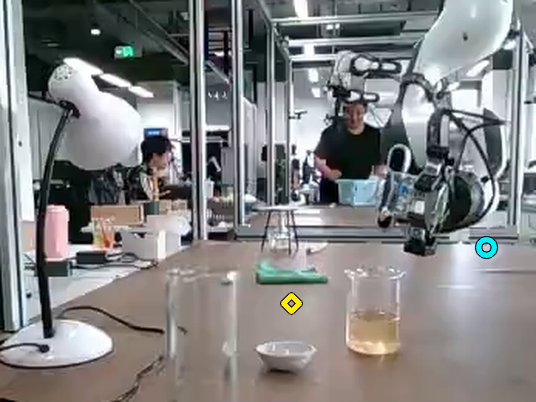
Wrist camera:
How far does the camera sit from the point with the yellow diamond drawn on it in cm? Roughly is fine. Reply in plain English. Looks like 103 cm.
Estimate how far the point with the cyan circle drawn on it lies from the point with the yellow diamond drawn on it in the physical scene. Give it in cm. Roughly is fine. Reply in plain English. Roughly 98 cm in a straight line.
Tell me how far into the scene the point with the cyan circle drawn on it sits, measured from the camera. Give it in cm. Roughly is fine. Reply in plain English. 180 cm, roughly.
